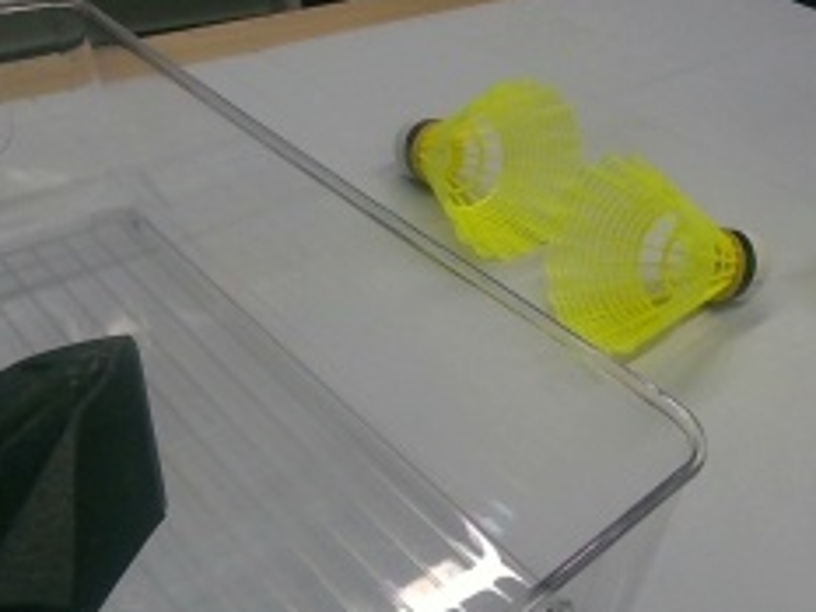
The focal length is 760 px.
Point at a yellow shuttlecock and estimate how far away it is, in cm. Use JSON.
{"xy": [495, 159], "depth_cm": 28.4}
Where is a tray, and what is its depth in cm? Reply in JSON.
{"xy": [26, 197], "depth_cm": 27.6}
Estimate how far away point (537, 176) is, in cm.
29.4
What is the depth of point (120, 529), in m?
0.08
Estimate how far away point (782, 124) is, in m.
0.42
